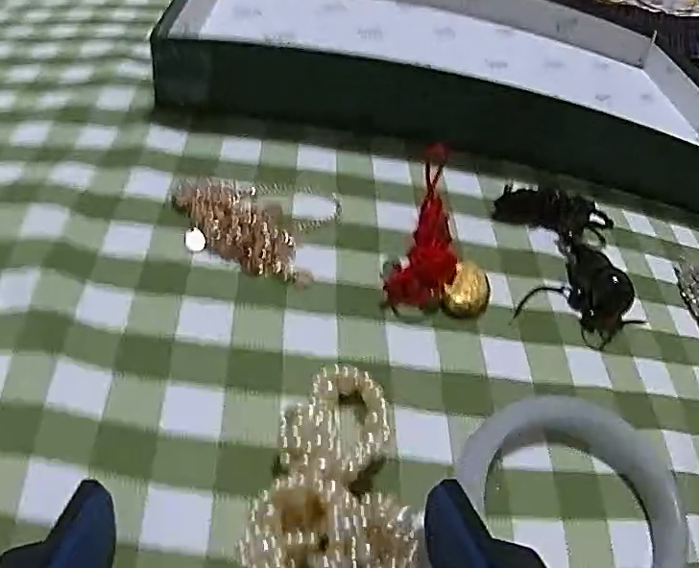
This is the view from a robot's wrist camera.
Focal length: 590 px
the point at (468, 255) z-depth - 0.20 metres.
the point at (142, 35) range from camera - 0.29 metres.
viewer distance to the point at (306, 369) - 0.15 metres.
